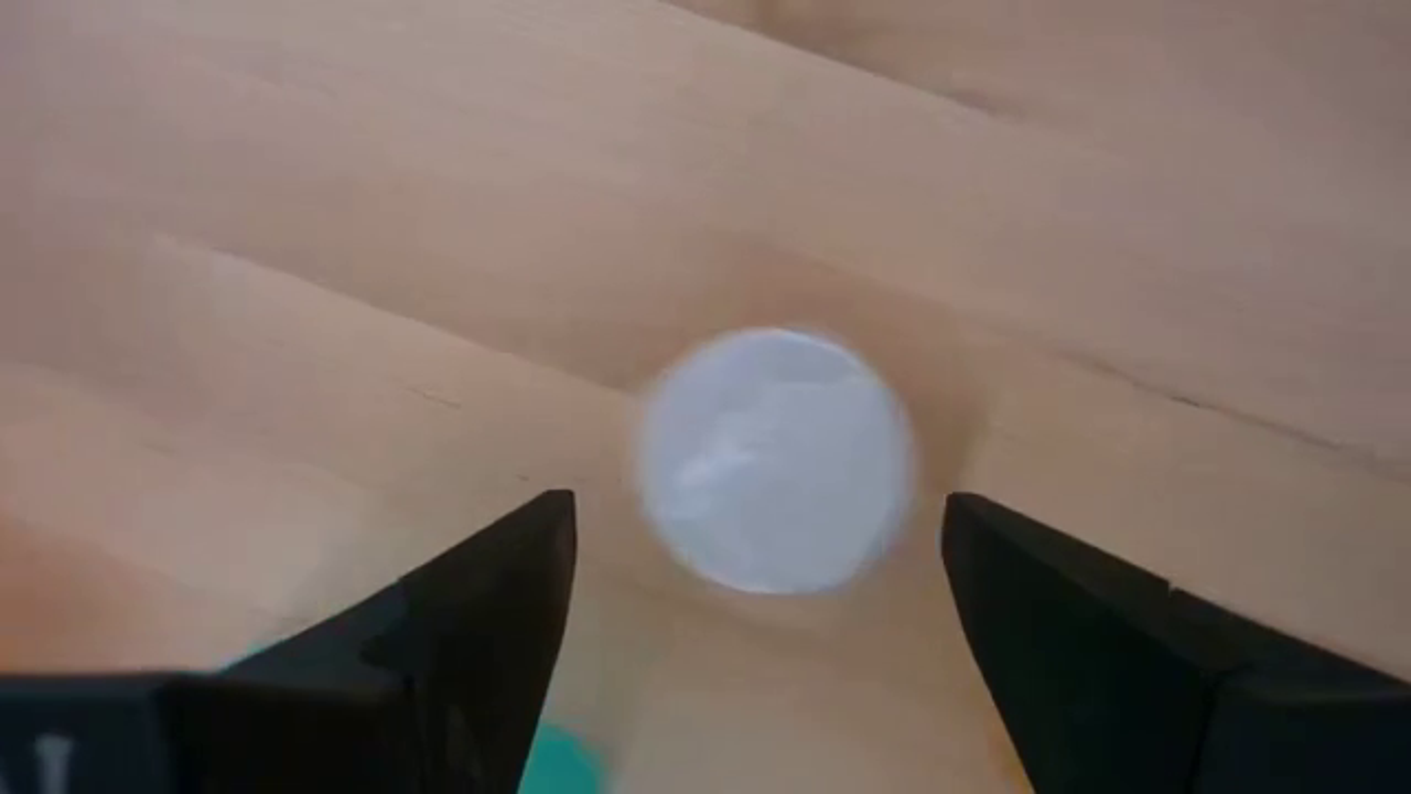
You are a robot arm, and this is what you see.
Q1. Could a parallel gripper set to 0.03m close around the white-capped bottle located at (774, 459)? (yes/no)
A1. No

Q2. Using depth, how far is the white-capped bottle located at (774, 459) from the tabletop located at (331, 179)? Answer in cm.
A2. Roughly 14.4cm

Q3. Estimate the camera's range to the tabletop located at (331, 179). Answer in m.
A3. Roughly 0.186m

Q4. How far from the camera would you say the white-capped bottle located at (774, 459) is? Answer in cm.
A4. Roughly 12.1cm

